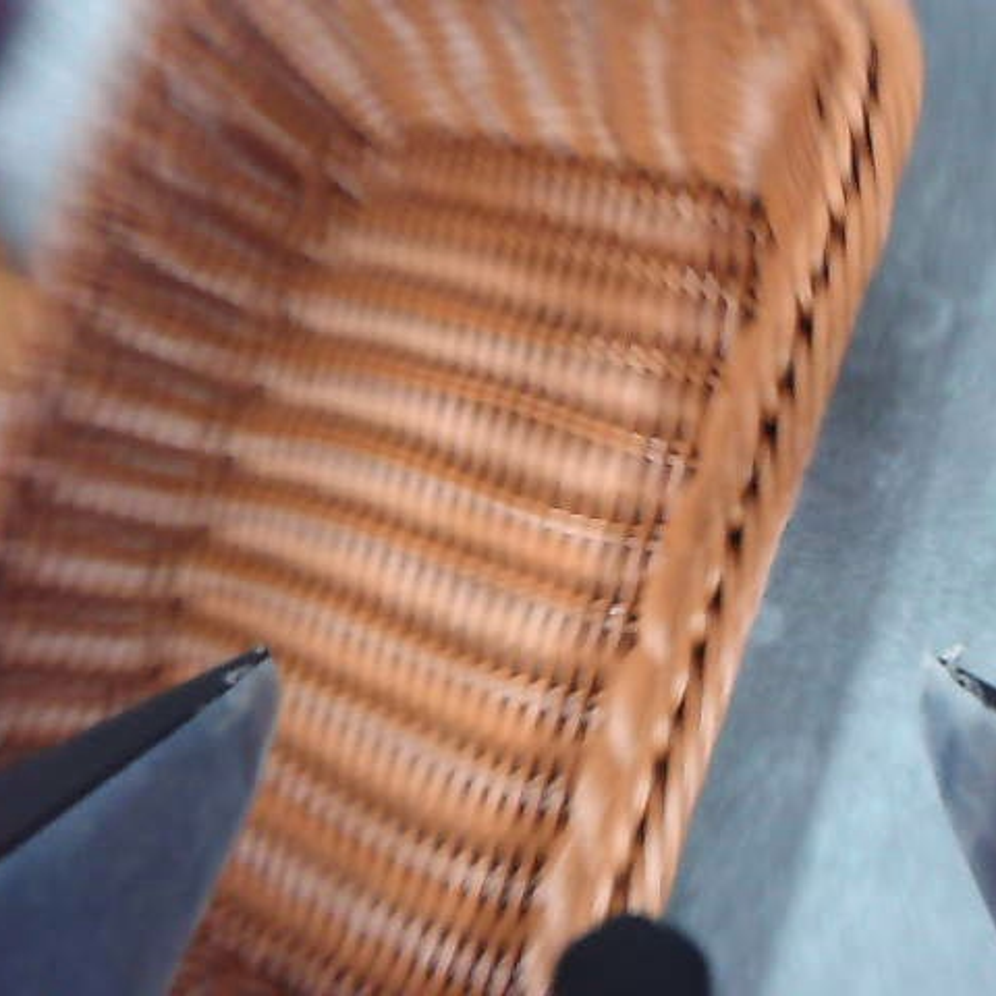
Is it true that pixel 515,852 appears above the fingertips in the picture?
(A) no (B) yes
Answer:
A
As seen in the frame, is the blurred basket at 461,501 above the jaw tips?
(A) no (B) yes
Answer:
B
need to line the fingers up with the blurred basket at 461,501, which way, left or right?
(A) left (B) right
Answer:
A
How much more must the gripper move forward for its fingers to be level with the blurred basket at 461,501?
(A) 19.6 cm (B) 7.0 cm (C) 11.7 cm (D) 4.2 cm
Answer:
C
